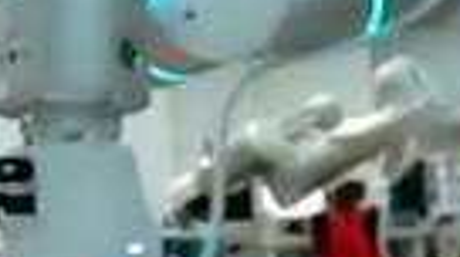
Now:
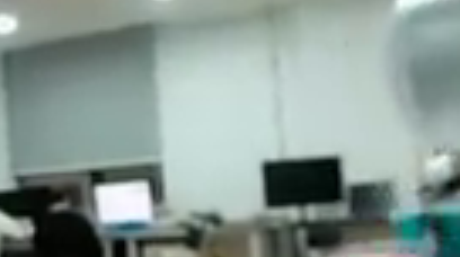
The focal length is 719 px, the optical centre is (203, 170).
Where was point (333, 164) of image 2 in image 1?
hidden
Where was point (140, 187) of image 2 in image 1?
out of view
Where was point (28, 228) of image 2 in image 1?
out of view
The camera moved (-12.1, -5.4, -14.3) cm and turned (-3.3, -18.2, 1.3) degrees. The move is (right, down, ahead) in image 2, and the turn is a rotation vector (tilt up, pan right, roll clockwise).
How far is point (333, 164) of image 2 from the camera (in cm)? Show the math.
In image 1: hidden, so can't triangulate
Depth ≈ 486.3 cm
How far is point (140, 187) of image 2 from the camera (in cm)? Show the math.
In image 1: out of view, so can't triangulate
Depth ≈ 527.1 cm
